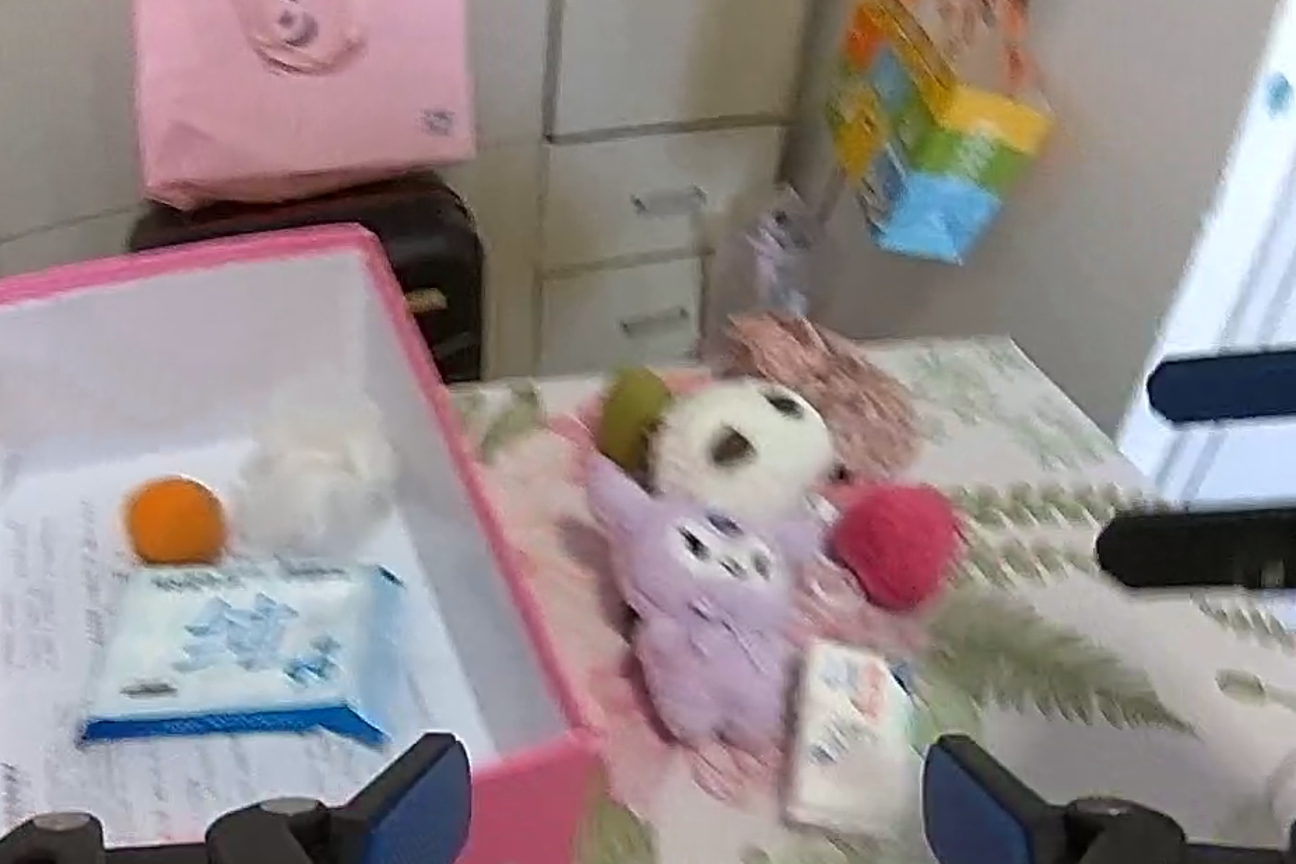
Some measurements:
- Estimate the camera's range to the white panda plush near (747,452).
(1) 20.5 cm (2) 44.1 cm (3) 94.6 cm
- 2
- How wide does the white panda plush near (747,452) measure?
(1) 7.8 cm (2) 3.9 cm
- 1
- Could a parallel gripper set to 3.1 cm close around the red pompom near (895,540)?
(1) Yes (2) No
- 2
